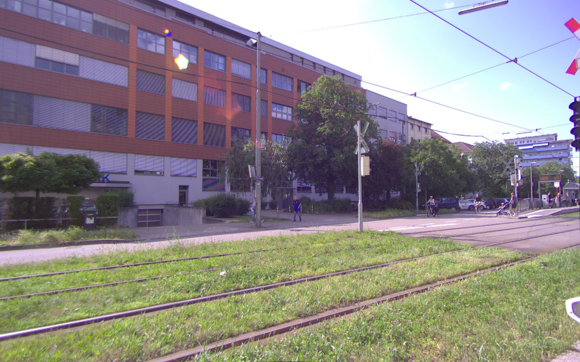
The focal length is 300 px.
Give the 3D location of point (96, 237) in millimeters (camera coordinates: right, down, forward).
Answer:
(-7516, 1991, 11414)

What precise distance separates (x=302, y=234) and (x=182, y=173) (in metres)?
25.9

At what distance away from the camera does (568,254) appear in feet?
20.7

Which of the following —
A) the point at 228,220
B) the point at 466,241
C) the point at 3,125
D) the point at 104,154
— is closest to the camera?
the point at 466,241

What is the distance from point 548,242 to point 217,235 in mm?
11177

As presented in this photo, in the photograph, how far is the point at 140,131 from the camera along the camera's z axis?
30.5m

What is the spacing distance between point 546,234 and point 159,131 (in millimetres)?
32231

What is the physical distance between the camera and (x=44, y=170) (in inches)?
522

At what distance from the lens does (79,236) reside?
1145 centimetres

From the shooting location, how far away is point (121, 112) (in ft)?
97.5

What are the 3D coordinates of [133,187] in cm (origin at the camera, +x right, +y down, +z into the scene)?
(-1598, 40, 2992)

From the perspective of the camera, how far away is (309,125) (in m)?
29.2

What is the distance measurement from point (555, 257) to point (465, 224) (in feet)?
27.6

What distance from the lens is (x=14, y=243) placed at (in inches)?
401

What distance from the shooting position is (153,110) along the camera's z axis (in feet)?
103

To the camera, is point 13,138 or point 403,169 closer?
point 13,138

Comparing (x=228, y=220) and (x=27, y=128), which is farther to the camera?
(x=27, y=128)

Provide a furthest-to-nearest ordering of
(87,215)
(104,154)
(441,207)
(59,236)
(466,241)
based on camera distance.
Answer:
(441,207)
(104,154)
(87,215)
(59,236)
(466,241)

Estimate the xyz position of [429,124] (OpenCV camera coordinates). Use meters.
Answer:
(32.58, -13.40, 70.63)

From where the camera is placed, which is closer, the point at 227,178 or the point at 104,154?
the point at 227,178

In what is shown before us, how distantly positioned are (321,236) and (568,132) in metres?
6.91

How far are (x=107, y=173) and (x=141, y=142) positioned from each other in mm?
4326

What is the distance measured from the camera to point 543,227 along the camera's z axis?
12736 mm
